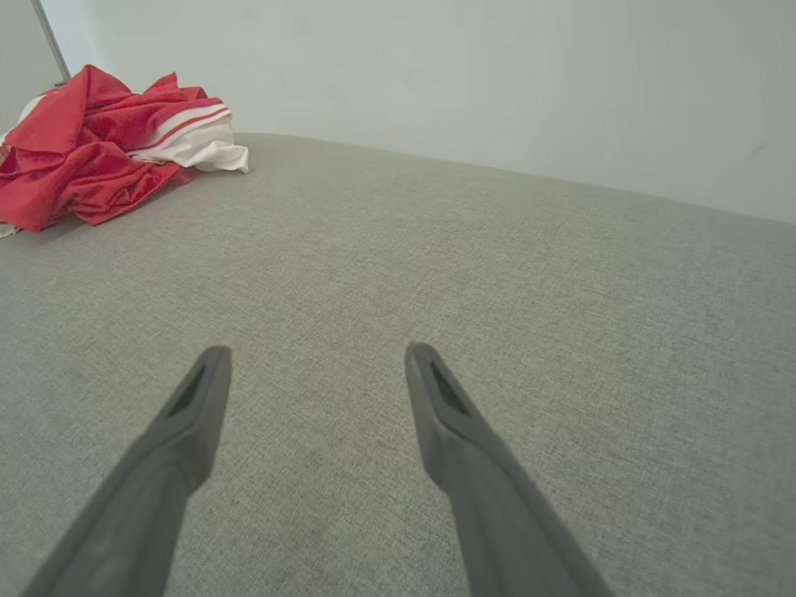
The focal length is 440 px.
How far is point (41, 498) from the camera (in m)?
0.199
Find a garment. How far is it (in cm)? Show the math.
Position in the image: (91, 155)
Edge pixels: (60, 85), (108, 220)
Apparent size = √((108 − 60)² + (220 − 85)²) = 143 px
Actual size ≈ 12.8 cm
Distance from the camera = focal length × actual size / apparent size = 440 × 12.8 / 143 = 39.4 cm
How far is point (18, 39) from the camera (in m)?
0.842
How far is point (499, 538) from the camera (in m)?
0.065
